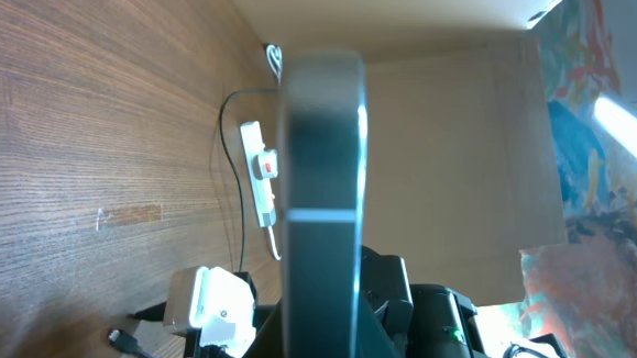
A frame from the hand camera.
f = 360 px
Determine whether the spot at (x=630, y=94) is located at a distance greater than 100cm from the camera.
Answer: Yes
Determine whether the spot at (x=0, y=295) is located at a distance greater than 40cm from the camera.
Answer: No
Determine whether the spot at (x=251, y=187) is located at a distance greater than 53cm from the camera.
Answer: Yes
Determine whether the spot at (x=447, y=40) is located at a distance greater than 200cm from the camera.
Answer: No
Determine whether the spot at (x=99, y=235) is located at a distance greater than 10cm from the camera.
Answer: Yes
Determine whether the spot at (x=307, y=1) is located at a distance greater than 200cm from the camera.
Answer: No
